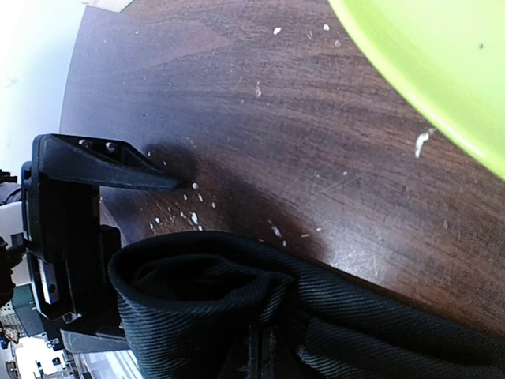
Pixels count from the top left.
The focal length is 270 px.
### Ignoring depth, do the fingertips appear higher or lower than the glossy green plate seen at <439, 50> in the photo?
In the photo, the fingertips appear lower than the glossy green plate seen at <439, 50>.

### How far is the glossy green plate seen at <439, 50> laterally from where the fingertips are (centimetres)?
From here, 4.2 cm to the right.

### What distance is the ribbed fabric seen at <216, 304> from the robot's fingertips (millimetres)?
30 mm away.

